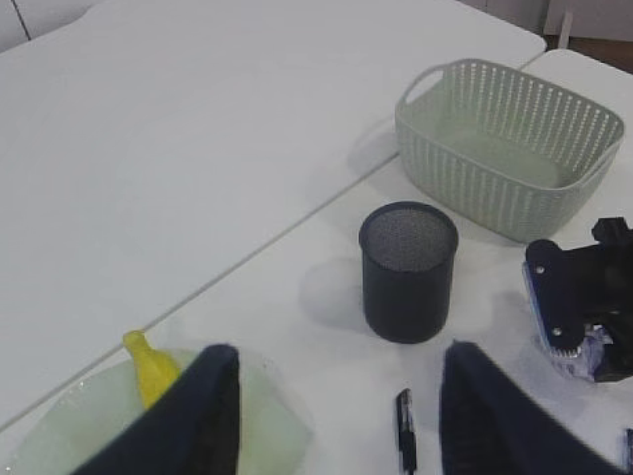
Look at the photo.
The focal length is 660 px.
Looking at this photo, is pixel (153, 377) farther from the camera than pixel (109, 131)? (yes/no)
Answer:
no
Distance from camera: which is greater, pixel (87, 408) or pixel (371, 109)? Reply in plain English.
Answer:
Given pixel (87, 408) and pixel (371, 109), the farther one from the lens is pixel (371, 109).
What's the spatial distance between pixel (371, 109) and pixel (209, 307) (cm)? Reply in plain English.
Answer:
distance from pixel (371, 109) to pixel (209, 307) is roughly 34.6 cm
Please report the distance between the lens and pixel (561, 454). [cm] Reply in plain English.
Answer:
Seen from the camera, pixel (561, 454) lies at a depth of 8.2 cm.
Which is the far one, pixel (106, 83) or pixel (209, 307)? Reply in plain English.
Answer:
Seen from the camera, of pixel (106, 83) and pixel (209, 307) the further one is pixel (106, 83).
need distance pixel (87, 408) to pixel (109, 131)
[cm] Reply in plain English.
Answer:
The distance of pixel (87, 408) from pixel (109, 131) is about 41.2 cm.
